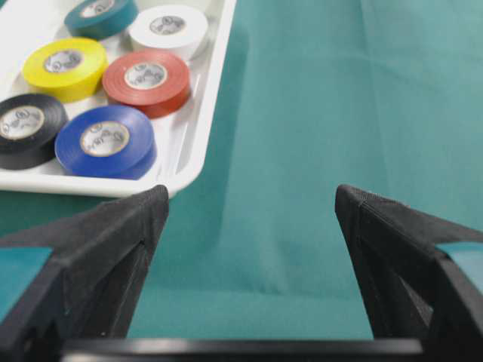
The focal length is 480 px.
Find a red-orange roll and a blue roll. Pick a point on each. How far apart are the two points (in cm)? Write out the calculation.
Red-orange roll: pixel (148, 81), depth: about 42.3 cm
Blue roll: pixel (108, 141), depth: about 39.4 cm
Offset in the image plane: about 6.2 cm
Depth offset = 42.3 - 39.4 = 2.9 cm
Straight-line distance = sqrt(offset in the image plane^2 + depth offset^2) = sqrt(6.2^2 + 2.9^2) = 6.8 cm
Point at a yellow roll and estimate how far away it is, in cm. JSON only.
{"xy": [66, 69], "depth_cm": 43.0}
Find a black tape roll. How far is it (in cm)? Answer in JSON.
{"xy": [32, 118], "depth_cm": 39.0}
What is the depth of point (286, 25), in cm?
50.2
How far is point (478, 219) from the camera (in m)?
0.339
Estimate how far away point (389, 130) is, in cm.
39.9
